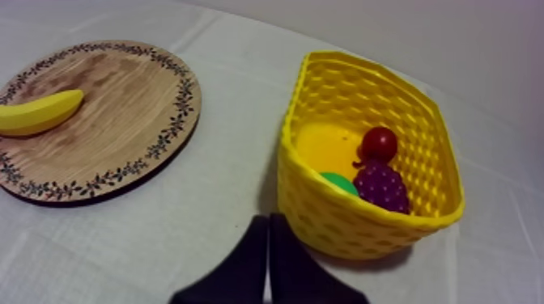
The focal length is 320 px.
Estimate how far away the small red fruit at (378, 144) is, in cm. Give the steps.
Physical size: about 4.4 cm
Edges: (361, 144), (397, 144)
Apparent size = 397 - 361 = 36 px
Depth = focal length * physical size / apparent size = 320 * 4.4 / 36 = 39.1 cm
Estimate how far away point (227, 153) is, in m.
0.35
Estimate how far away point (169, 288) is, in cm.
23.2
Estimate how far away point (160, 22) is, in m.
0.52
